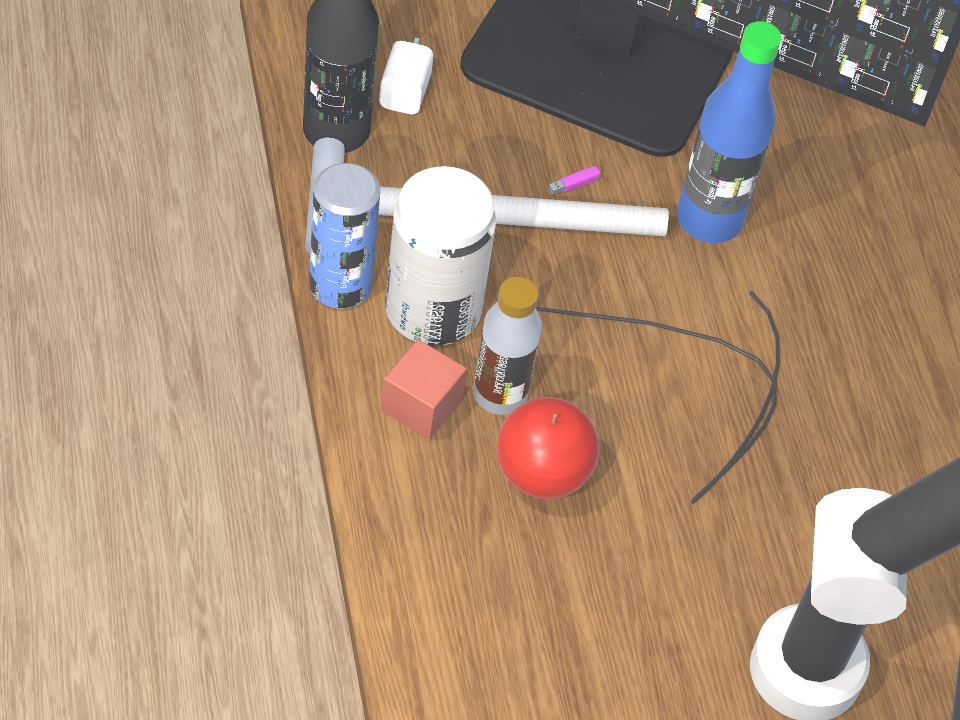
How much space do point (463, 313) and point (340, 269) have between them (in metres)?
0.106

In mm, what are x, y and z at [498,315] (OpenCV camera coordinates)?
(14, -34, 1688)

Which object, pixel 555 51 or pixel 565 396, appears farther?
pixel 555 51

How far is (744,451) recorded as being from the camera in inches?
69.80

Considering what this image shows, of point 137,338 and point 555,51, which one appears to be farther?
point 137,338

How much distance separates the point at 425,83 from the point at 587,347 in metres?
0.297

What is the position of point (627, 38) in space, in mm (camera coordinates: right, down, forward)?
(134, -292, 1979)

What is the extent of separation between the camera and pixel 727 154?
1801mm

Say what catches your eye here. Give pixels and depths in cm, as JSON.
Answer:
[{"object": "can", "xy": [343, 235], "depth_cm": 173.3}, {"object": "plug", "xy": [575, 180], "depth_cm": 190.9}]

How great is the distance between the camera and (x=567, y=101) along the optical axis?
1.961 m

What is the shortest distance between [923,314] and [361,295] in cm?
48.5

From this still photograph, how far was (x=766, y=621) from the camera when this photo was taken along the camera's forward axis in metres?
1.653

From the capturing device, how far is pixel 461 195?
1714 millimetres

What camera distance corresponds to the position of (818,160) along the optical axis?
1.962 m

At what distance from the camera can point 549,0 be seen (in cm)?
203.0

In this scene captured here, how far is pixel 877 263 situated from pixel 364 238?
467 mm

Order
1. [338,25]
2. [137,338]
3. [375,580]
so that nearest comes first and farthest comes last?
[375,580] < [338,25] < [137,338]

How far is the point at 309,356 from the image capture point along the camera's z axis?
1.790 m
